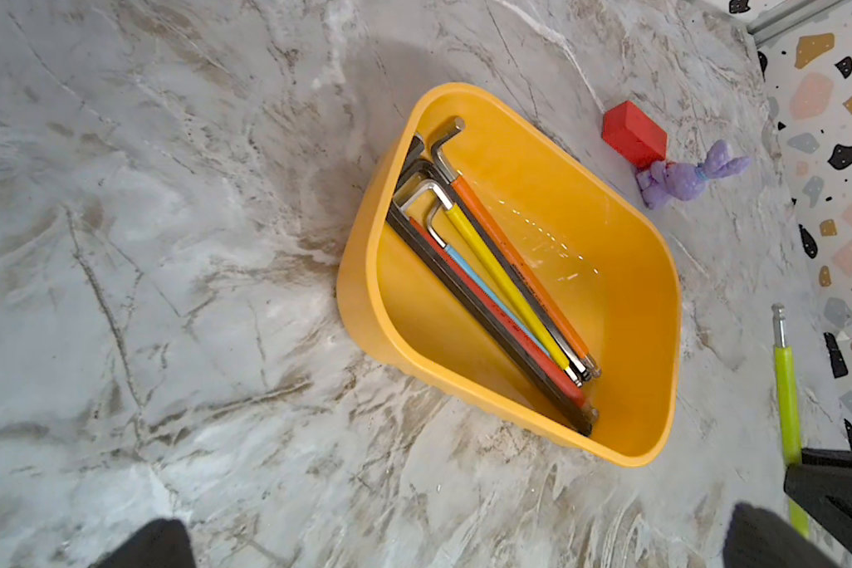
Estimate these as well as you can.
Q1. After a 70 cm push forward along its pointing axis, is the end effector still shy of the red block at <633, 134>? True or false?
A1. False

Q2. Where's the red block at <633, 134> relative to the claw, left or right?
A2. Right

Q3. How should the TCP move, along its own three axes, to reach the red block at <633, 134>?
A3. 15.1 cm to the right, 6.7 cm down, 40.9 cm forward

